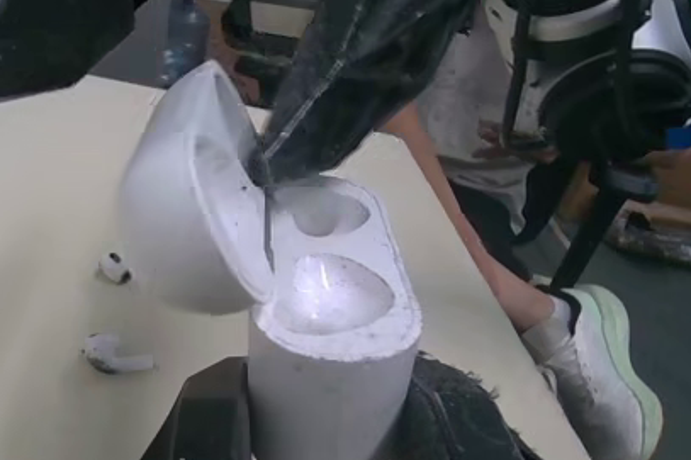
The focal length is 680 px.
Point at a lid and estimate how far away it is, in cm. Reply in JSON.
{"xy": [191, 207], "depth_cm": 7.0}
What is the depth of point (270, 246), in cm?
8.5
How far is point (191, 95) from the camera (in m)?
0.082
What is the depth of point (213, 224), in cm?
7.2
